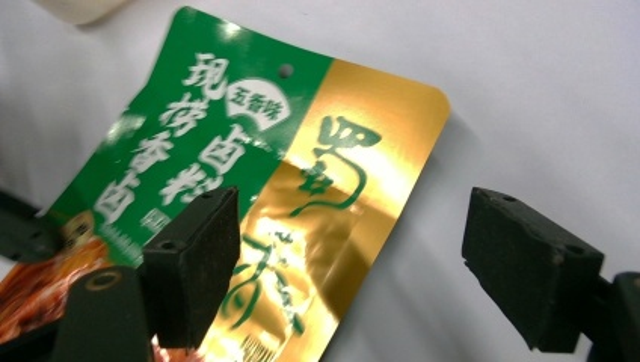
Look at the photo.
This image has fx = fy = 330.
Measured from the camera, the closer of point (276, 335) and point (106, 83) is point (276, 335).
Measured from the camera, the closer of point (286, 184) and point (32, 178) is point (286, 184).
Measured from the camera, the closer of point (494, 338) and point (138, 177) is point (494, 338).
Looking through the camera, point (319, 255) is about 5.5 inches away.
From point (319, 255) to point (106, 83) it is 7.0 inches.
